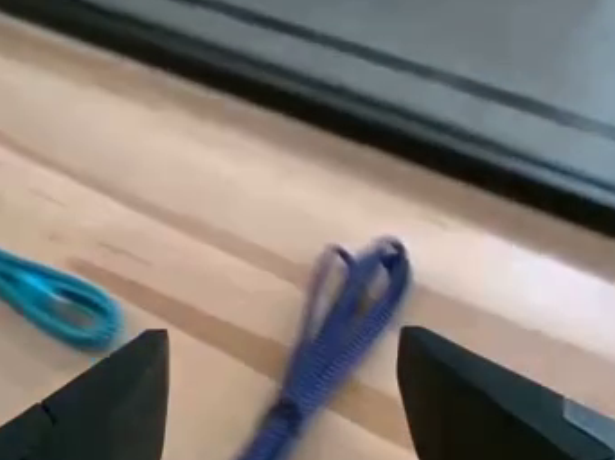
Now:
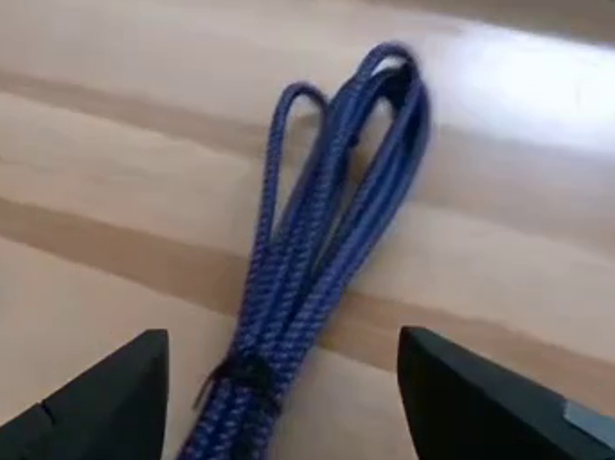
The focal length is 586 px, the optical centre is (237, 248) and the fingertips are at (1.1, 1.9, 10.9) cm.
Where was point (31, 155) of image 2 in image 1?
[168, 263]
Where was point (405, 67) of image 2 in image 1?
[399, 253]
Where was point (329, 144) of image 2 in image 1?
[349, 289]
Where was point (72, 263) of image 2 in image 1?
[190, 336]
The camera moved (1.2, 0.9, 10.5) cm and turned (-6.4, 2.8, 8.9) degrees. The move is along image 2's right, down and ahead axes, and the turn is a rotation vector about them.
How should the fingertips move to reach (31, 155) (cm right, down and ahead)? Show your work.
Same point in image 1: (168, 263)
Lens distortion: small
Without the rotation = (168, 263) rotated by (6.4, -2.8, -8.9) degrees = (137, 210)
Shift in x = 137 - 31 = 106 px
Pixels from centre = 137 - 237 = -100 px
Depth = (focal length * move right - pixels from centre * move ahead) / shift = (586 * 1.2 - (-100) * 10.5) / 106 = (703.2 - (-1050)) / 106 = 1753.2 / 106 = 16.5 cm
Right of the camera = (x - centre x) * depth / focal length = (31 - 237) * 16.5 / 586 = -5.8 cm
Down from the camera = (y - centre y) * depth / focal length = (155 - 248) * 16.5 / 586 = -2.6 cm
Offset = (right, down, depth) - fingertips = (-5.8, -2.6, 16.5) - (1.1, 1.9, 10.9) = (-6.9, -4.5, 5.6) cm
Would the fingertips close on that exact spot? no
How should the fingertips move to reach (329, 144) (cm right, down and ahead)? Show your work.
Same point in image 1: (349, 289)
Lens distortion: small
Without the rotation = (349, 289) rotated by (6.4, -2.8, -8.9) degrees = (320, 208)
Shift in y = 208 - 144 = 64 px
Pixels from centre = 208 - 248 = -40 px
Depth = (focal length * move down - pixels from centre * move ahead) / shift = (586 * 0.9 - (-40) * 10.5) / 64 = (527.4 - (-420)) / 64 = 947.4 / 64 = 14.8 cm
Right of the camera = (x - centre x) * depth / focal length = (329 - 237) * 14.8 / 586 = 2.3 cm
Down from the camera = (y - centre y) * depth / focal length = (144 - 248) * 14.8 / 586 = -2.6 cm
Offset = (right, down, depth) - fingertips = (2.3, -2.6, 14.8) - (1.1, 1.9, 10.9) = (1.2, -4.5, 3.9) cm
Would the fingertips close on that exact spot? no
